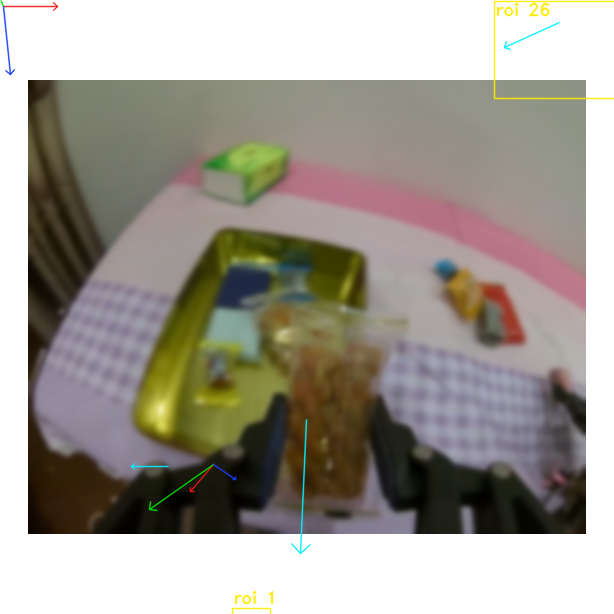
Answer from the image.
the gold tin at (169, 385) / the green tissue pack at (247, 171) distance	31.6 centimeters
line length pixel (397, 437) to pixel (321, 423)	3.4 centimeters
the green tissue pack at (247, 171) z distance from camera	36.7 centimeters
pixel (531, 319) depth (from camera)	34.5 centimeters
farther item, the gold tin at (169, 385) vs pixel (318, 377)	the gold tin at (169, 385)
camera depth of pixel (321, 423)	10.2 centimeters
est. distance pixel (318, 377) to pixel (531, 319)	44.9 centimeters
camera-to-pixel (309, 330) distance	12.0 centimeters
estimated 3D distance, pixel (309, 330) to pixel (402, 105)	49.7 centimeters
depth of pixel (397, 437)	7.9 centimeters
